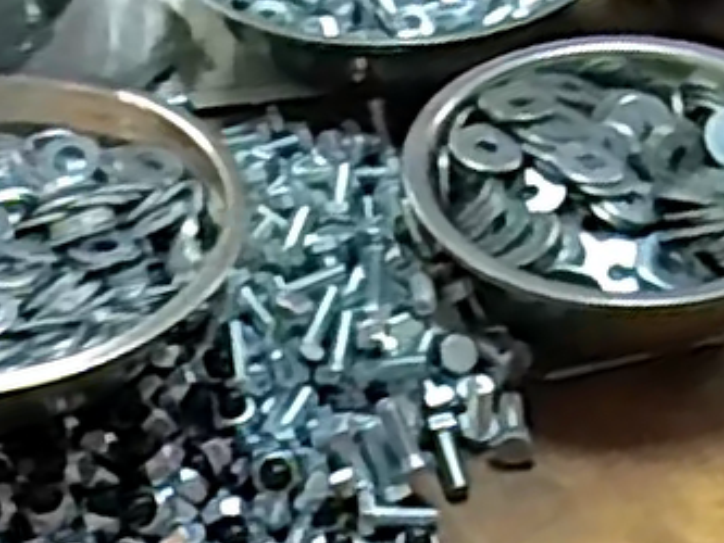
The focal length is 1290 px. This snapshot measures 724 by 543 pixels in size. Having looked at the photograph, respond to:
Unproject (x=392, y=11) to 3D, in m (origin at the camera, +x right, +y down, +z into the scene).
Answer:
(0.015, -0.130, 0.665)

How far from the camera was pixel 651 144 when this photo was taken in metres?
0.55

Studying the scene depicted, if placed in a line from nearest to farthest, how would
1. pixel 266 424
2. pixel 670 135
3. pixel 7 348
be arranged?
pixel 7 348
pixel 266 424
pixel 670 135

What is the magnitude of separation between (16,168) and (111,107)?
0.04m

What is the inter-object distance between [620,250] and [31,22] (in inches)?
10.96

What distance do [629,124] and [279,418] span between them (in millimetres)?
201

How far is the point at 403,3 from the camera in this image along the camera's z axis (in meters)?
0.68

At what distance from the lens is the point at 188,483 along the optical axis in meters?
0.45

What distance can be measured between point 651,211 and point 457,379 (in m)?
0.10

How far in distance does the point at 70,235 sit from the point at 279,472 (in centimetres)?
11.2

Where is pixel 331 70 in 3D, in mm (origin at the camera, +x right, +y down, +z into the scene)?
(-15, -100, 654)

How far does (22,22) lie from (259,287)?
6.75 inches

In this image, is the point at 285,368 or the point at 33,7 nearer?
the point at 285,368

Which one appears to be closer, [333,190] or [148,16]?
[333,190]

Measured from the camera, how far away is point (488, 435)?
512 millimetres

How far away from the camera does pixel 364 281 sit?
523mm

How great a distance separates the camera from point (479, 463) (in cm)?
51.1

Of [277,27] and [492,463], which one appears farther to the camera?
[277,27]

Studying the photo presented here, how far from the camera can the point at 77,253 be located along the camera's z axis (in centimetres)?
45.0

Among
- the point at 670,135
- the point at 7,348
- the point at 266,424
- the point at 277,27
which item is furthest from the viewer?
the point at 277,27

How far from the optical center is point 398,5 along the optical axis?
0.67m

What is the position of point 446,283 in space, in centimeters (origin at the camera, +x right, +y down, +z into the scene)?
(3.5, 0.5, 54.0)

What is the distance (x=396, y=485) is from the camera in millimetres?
483
